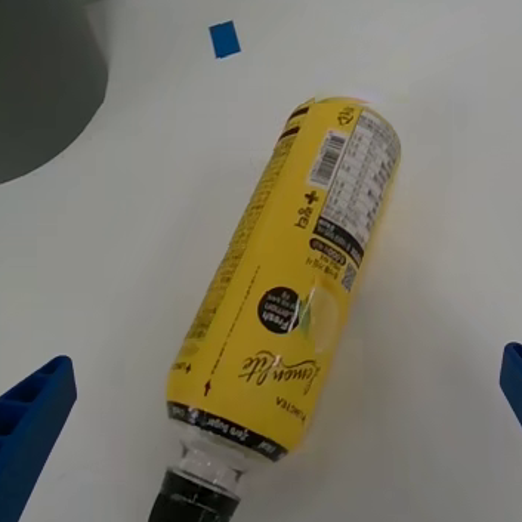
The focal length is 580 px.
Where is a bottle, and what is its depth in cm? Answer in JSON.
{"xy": [278, 309], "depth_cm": 23.7}
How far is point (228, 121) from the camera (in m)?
0.383
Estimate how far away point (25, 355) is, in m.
0.316
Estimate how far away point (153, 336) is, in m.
0.309
